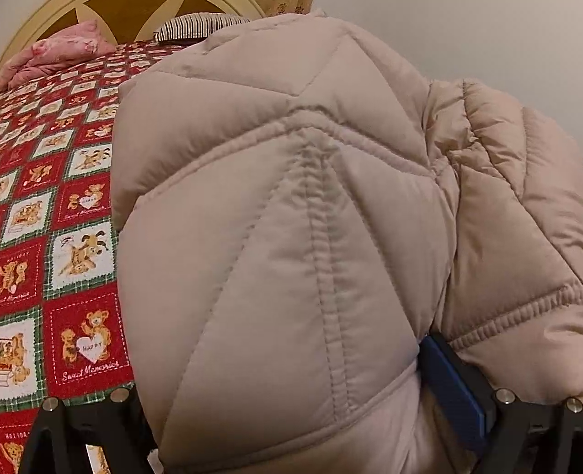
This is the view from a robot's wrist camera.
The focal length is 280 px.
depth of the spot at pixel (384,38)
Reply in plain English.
The distance between the lens and the spot at pixel (384,38) is 1322mm.

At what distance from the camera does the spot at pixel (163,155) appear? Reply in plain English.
In this image, the depth of the spot at pixel (163,155) is roughly 76mm.

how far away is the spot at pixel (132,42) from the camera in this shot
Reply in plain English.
The range from the camera to the spot at pixel (132,42) is 1020mm.

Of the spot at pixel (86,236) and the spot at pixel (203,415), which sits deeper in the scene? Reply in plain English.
In this photo, of the spot at pixel (86,236) and the spot at pixel (203,415), the more distant one is the spot at pixel (86,236).

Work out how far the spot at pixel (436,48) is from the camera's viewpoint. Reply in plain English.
Relative to the camera, the spot at pixel (436,48) sits at a depth of 1089mm.

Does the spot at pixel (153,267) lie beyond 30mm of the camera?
yes

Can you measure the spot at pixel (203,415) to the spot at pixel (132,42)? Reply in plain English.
Between the spot at pixel (203,415) and the spot at pixel (132,42), the distance is 1641mm.

